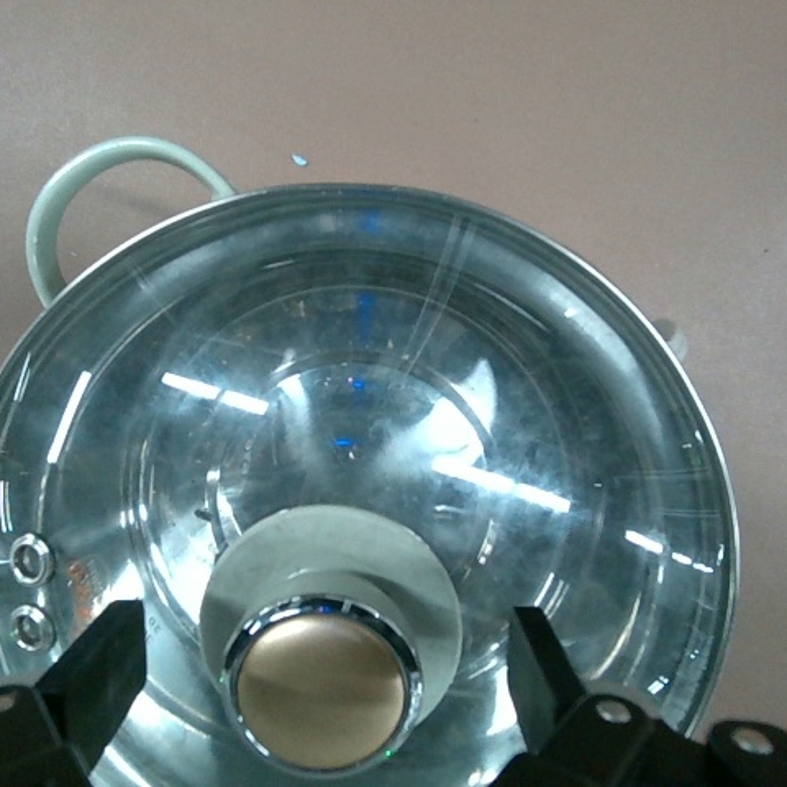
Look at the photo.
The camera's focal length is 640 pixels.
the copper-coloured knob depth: 13.7 cm
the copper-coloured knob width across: 3.7 cm
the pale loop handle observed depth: 19.2 cm
